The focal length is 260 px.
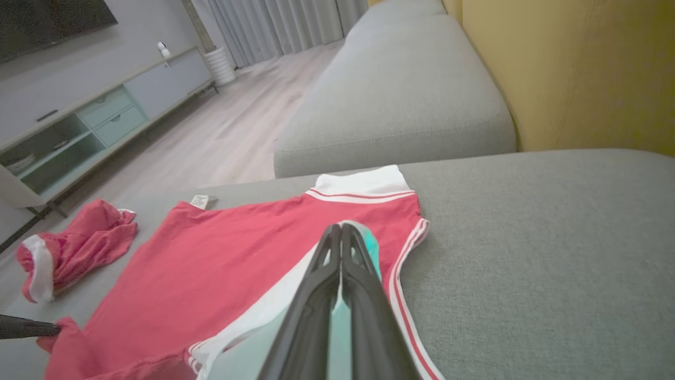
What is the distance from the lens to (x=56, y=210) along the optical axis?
158.9 cm

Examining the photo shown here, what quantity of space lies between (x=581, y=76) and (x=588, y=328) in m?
0.375

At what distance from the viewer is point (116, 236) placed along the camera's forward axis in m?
0.433

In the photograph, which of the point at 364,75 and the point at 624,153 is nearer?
the point at 624,153

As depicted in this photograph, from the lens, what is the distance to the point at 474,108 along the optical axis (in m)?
0.534

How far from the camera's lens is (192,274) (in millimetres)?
334

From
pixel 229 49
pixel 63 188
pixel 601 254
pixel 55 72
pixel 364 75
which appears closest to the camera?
pixel 601 254

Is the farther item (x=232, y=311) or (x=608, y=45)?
(x=608, y=45)

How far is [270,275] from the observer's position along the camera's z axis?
293 mm

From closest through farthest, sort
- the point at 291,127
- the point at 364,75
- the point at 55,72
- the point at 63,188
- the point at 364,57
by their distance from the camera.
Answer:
the point at 291,127
the point at 364,75
the point at 364,57
the point at 63,188
the point at 55,72

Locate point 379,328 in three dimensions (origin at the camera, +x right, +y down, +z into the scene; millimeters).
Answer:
(10, 28, 63)

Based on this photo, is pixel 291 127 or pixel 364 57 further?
pixel 364 57

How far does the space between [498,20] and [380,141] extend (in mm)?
437

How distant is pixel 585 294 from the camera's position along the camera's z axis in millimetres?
202

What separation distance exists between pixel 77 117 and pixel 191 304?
2.238 metres

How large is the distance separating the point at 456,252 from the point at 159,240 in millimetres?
412

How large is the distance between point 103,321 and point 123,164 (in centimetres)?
224.6

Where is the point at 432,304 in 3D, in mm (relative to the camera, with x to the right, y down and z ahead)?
(83, 82, 228)

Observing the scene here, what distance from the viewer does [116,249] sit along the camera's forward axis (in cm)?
42.7

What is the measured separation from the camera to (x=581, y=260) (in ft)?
0.728

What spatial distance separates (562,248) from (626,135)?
315 millimetres

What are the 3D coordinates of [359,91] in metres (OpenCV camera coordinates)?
(0.058, -0.325, 0.703)

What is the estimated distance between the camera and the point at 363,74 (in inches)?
31.26
